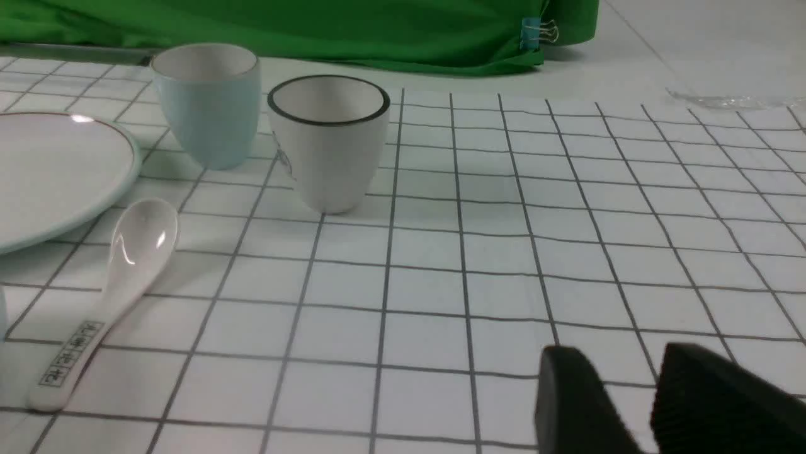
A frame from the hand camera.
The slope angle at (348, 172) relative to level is 75°.
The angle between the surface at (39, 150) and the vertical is 84°.
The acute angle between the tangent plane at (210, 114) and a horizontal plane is 81°.
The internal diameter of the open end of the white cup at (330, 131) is 69 mm.
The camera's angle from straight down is 54°.
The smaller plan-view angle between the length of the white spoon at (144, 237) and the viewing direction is 9°.
